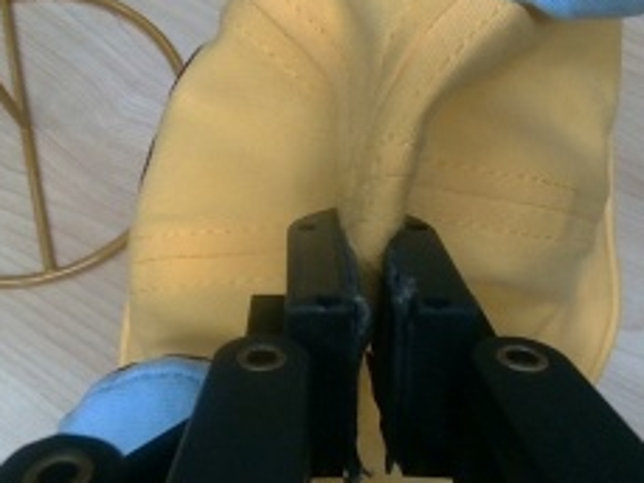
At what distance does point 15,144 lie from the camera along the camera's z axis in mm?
284

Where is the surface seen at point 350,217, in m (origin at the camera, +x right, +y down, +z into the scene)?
(0.005, -0.004, 0.110)

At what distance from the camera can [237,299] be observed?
12.8cm

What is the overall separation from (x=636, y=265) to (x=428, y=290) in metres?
0.243

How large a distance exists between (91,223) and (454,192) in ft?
0.644

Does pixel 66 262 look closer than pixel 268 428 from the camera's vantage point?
No

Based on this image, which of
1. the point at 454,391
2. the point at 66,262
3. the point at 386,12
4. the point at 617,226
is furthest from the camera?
the point at 617,226

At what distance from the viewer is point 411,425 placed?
0.266ft

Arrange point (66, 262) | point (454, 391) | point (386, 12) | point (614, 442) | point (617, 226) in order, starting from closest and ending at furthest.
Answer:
point (614, 442), point (454, 391), point (386, 12), point (66, 262), point (617, 226)

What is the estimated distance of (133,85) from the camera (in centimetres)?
29.8

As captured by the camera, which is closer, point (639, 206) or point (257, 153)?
point (257, 153)

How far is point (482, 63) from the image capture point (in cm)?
10.0

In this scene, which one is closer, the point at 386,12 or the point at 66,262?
the point at 386,12

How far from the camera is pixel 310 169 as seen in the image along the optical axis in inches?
4.91

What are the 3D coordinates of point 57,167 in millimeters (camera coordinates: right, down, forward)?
(-125, -35, 282)

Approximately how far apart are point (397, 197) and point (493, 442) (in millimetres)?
47

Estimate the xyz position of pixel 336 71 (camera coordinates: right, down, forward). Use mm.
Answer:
(3, -34, 120)

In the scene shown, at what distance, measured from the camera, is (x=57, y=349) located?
25.7cm

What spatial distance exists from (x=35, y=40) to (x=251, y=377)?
295 millimetres

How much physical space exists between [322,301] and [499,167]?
6.7 centimetres

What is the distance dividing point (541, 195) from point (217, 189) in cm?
7.0

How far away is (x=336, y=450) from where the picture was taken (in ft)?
0.267

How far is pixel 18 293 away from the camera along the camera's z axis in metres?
0.263
